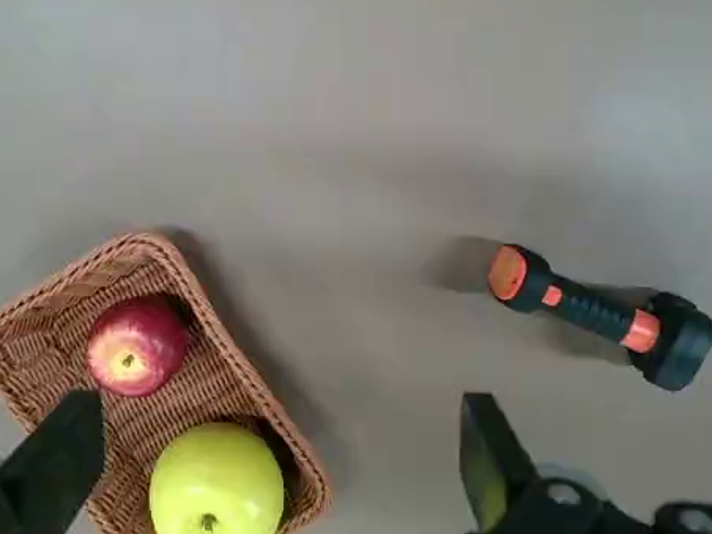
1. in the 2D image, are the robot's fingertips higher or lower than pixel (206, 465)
In the 2D image, the robot's fingertips appear higher than pixel (206, 465).
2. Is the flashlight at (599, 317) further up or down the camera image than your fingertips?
The flashlight at (599, 317) is further up in the camera image.
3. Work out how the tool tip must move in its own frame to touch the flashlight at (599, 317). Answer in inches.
The hand-frame displacement from the fingertips to the flashlight at (599, 317) is 9.0 in right, 3.2 in down and 12.9 in forward.
